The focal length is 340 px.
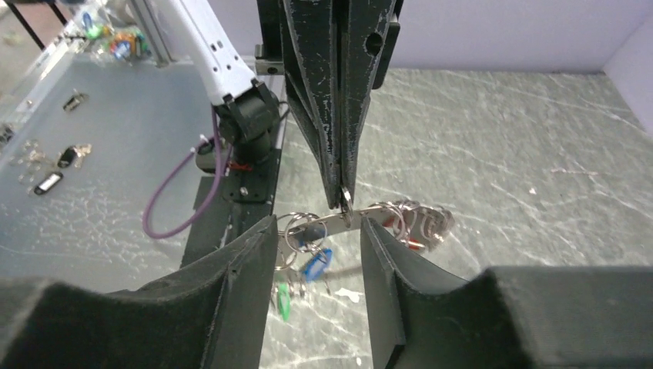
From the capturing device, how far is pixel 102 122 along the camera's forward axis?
0.638 metres

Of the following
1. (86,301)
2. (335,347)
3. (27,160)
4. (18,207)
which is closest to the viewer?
(86,301)

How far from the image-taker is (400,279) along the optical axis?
7.7cm

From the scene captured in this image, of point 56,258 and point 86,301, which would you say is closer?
point 86,301

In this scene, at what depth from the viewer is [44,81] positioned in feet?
2.320

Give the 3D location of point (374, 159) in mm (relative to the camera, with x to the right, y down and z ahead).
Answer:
(75, -42, 598)

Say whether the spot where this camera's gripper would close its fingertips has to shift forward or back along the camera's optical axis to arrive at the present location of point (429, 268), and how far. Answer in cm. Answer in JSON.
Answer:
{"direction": "back", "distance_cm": 6.3}

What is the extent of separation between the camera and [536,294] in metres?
0.032

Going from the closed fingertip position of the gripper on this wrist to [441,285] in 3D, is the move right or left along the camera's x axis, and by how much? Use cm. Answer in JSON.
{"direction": "right", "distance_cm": 3.0}

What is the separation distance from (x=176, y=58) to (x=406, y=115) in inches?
20.73

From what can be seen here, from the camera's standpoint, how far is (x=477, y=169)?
1.929 feet

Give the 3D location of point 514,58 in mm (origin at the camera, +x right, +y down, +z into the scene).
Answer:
(416, -284, 756)

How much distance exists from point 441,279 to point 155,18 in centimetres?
80.2

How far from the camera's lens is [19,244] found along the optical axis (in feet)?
1.621

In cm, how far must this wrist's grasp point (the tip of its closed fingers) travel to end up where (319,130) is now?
4.5

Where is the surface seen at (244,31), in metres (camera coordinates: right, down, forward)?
(-0.194, -0.333, 0.732)

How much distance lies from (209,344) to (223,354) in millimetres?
10

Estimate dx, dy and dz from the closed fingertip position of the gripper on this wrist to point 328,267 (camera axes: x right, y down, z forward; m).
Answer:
(0.000, 0.104, 0.334)

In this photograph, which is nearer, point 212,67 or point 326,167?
point 326,167

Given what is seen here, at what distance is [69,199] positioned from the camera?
0.541 metres

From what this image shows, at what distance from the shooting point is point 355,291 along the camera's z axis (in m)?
0.464

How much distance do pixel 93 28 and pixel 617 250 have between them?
115.7 centimetres

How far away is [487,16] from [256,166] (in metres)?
0.554

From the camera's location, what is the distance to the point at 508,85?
0.718 m

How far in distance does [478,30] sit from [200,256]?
69.3 centimetres

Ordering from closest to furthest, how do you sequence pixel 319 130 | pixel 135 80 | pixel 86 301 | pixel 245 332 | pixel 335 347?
1. pixel 86 301
2. pixel 245 332
3. pixel 319 130
4. pixel 335 347
5. pixel 135 80

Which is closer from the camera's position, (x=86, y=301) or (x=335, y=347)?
(x=86, y=301)
